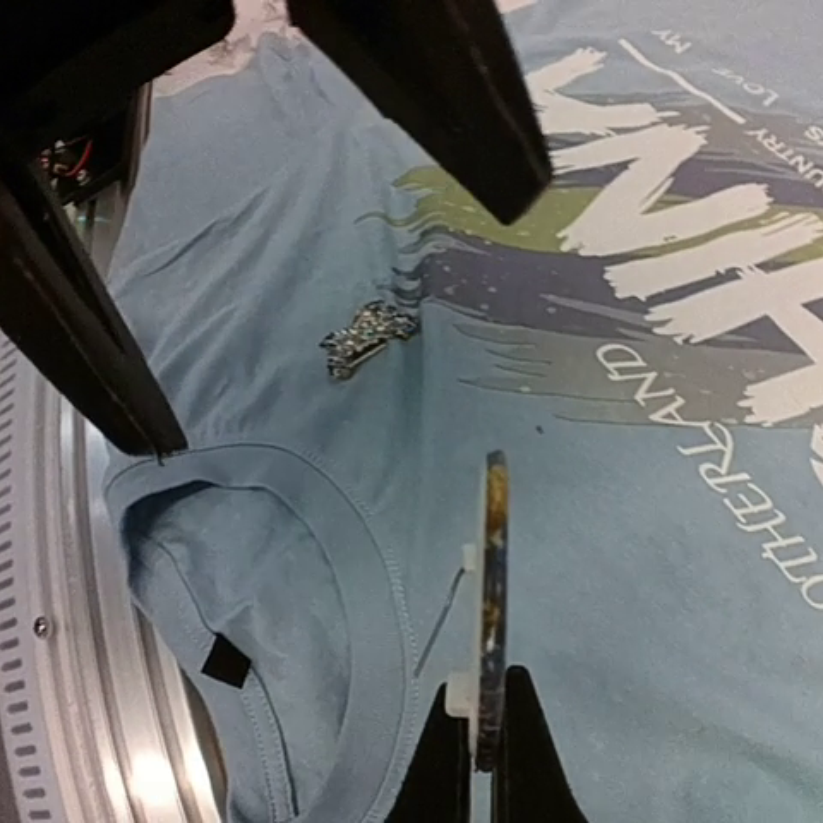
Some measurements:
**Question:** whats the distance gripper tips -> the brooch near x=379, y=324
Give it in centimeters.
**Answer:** Around 18cm, I'd say.

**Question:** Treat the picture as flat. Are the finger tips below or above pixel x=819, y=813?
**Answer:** In the picture, the finger tips are above pixel x=819, y=813.

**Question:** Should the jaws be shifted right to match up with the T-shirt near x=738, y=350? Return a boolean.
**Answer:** true

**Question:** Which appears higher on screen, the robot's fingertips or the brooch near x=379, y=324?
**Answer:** In the picture, the brooch near x=379, y=324 appears higher than the robot's fingertips.

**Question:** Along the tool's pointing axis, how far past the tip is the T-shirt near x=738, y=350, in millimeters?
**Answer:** Roughly 143mm.

